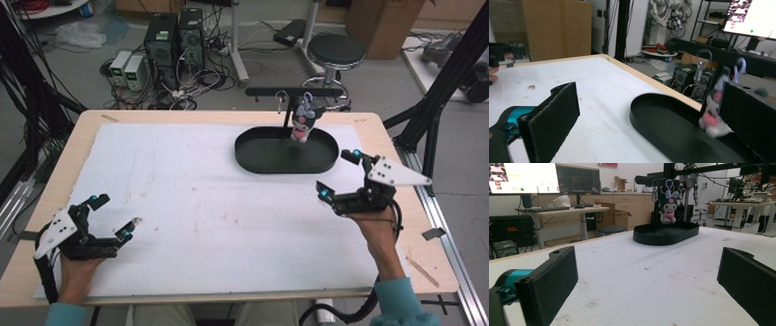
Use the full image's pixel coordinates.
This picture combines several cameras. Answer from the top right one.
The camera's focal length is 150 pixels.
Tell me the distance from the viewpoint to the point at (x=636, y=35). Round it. 264 cm
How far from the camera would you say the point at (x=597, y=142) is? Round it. 29 cm
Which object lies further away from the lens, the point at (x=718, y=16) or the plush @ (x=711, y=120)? the point at (x=718, y=16)
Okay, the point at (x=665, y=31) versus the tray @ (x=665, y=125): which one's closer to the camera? the tray @ (x=665, y=125)
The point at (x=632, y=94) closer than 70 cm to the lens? yes
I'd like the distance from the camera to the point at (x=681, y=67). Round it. 171 cm
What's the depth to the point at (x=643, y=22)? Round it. 261 cm
